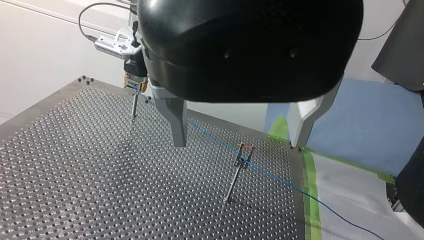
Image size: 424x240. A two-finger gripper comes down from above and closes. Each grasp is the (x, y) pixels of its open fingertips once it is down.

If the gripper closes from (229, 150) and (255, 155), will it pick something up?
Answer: Yes

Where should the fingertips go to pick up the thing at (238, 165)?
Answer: [[229, 155], [255, 155]]

